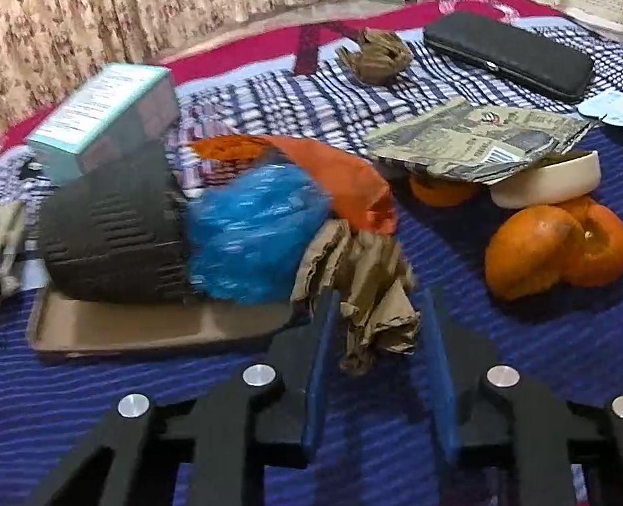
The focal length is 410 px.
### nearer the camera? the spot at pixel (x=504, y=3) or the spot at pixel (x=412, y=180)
the spot at pixel (x=412, y=180)

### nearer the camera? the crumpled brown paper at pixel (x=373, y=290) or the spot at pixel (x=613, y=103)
the crumpled brown paper at pixel (x=373, y=290)

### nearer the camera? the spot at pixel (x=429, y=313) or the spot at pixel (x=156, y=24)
the spot at pixel (x=429, y=313)

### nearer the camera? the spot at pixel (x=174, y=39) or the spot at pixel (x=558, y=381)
the spot at pixel (x=558, y=381)

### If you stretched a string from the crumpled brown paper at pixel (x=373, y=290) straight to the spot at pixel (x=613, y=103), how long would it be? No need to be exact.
26cm

